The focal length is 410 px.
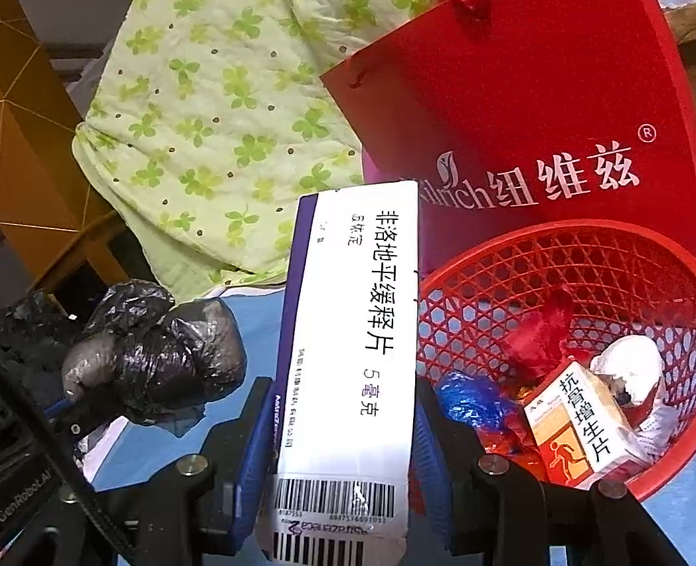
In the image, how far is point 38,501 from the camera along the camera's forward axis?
0.337 ft

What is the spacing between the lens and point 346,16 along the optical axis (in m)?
0.761

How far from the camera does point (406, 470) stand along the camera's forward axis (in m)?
0.096

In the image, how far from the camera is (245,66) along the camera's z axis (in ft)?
3.567

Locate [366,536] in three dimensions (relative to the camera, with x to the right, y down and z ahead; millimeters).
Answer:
(5, 65, 89)

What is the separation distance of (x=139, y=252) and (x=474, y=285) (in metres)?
1.358

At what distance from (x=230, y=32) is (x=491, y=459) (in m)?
1.325

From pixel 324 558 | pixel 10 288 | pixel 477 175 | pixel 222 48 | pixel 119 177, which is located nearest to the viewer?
pixel 324 558

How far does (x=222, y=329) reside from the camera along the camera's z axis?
22.5 cm

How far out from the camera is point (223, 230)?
1168 mm

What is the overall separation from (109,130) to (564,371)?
58.79 inches

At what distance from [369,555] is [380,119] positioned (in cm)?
36.6

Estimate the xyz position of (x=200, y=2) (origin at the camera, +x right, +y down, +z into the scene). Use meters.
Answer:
(-0.468, -0.901, 1.004)

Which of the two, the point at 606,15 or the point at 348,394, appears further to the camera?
the point at 606,15

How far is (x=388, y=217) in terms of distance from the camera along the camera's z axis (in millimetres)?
131

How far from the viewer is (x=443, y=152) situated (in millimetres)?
333

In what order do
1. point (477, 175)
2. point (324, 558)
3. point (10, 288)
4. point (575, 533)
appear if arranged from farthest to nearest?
point (10, 288), point (477, 175), point (324, 558), point (575, 533)

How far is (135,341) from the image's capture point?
210 millimetres

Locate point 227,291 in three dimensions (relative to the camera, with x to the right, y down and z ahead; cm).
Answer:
(-31.3, 2.4, 101.6)

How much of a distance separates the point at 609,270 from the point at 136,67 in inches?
57.07

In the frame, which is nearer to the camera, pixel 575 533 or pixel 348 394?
pixel 575 533

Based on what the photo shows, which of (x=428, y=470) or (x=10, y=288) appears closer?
(x=428, y=470)
